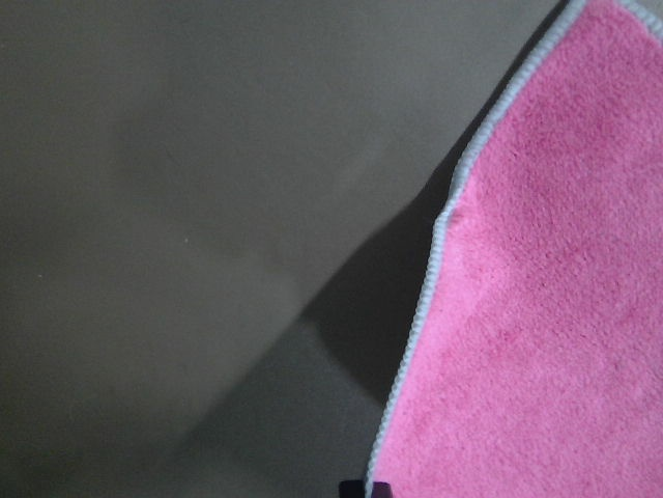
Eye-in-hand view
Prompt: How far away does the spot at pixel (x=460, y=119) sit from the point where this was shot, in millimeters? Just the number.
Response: 208

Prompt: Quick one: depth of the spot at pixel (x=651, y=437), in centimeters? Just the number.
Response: 23.2

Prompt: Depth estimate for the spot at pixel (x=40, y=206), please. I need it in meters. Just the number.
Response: 0.212

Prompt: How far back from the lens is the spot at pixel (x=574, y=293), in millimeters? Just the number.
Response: 220

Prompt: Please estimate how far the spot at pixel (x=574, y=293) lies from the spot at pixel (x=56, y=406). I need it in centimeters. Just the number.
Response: 25.0

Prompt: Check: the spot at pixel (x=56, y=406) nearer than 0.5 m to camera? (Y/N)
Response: Y

